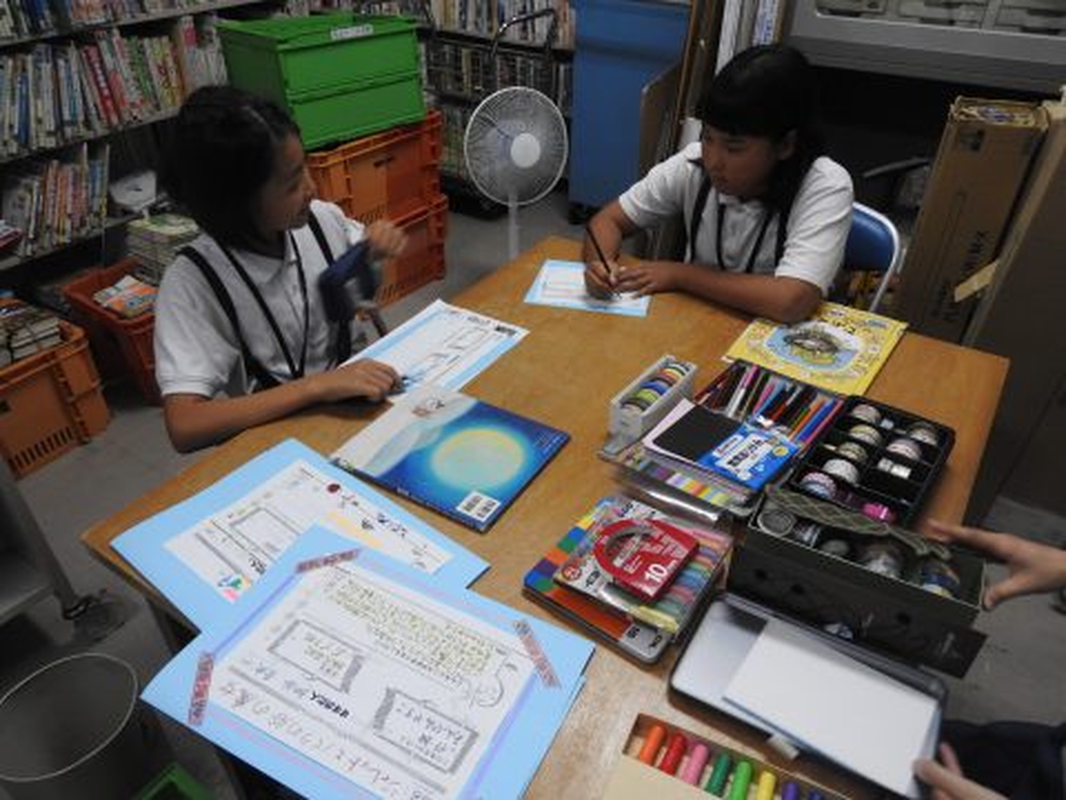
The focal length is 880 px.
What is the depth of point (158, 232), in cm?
218.9
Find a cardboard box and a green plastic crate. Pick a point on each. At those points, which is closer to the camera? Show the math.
Cardboard box: pixel (967, 210), depth: about 184.2 cm
Green plastic crate: pixel (329, 72), depth: about 214.1 cm
Depths: 184.2 < 214.1
Closer: cardboard box
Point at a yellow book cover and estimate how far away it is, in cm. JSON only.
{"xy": [822, 347], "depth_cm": 127.3}
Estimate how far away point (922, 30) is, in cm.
197.7
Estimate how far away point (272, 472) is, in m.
1.081
